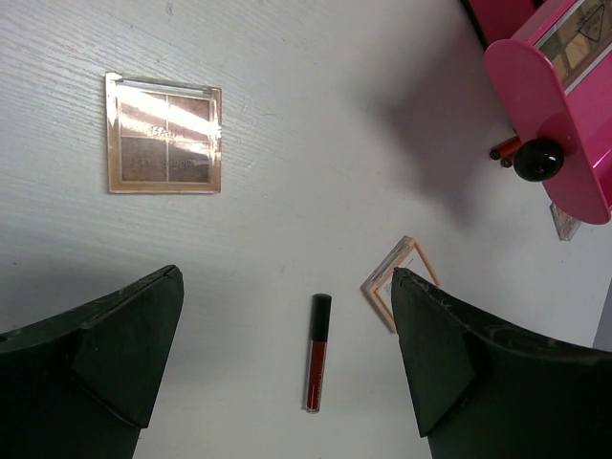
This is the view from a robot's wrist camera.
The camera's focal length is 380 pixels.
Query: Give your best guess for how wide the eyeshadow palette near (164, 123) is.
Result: 0.068 m
